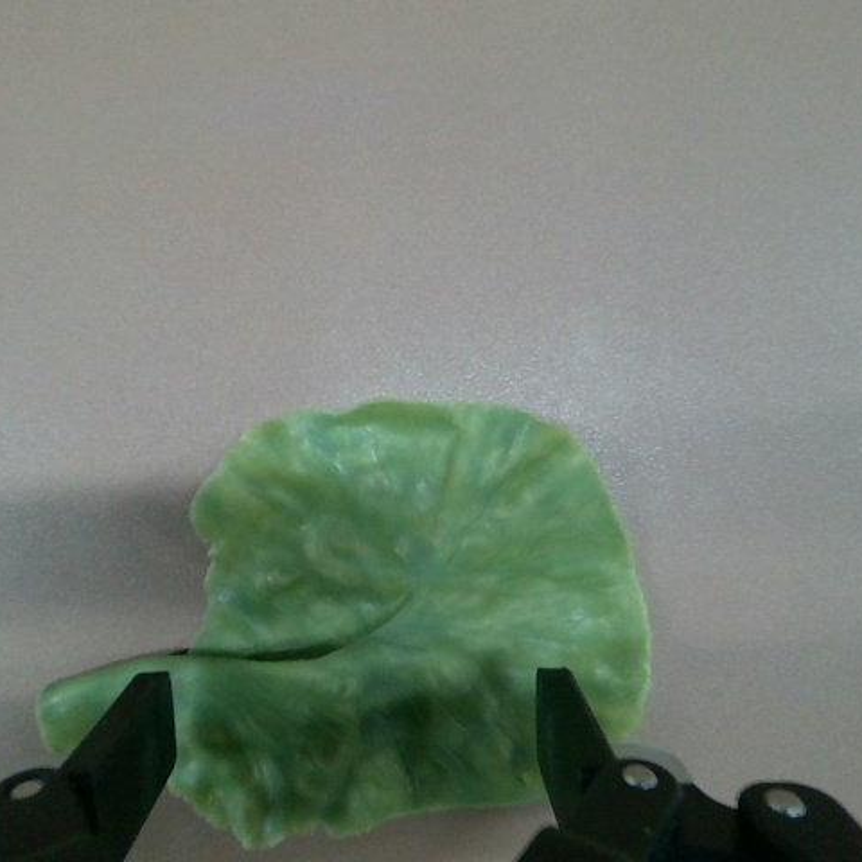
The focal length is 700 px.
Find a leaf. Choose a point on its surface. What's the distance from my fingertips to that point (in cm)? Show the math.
Where the fingertips would meet: at (355, 686), depth ≈ 16.4 cm
Leaf: at (415, 555), depth ≈ 17.4 cm
Forward = object depth - fingertip depth = 17.4 - 16.4 = 1.0 cm
Right of the fingertips ≈ 1.4 cm
Down from the fingertips ≈ -2.9 cm
Total distance = √(forward² + right² + down²) = √(1.0² + 1.4² + (-2.9)²) = 3.4 cm
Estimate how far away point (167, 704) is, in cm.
14.9
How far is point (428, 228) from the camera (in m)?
0.184
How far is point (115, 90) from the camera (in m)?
0.186
